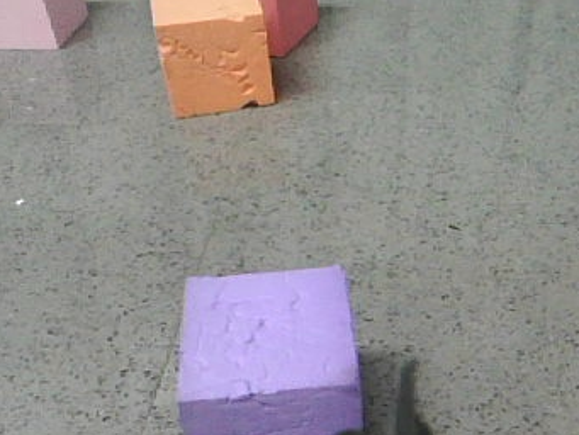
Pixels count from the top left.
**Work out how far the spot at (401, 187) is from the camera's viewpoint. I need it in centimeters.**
44.8 centimeters, roughly.

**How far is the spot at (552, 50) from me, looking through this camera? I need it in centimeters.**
The spot at (552, 50) sits about 55.9 centimeters away.

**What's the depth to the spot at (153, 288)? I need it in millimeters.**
About 401 millimeters from the camera.

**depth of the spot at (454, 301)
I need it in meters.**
It's roughly 0.372 meters from the lens.

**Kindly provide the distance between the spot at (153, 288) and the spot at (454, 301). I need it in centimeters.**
About 14.1 centimeters.

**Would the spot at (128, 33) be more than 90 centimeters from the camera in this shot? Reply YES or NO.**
NO

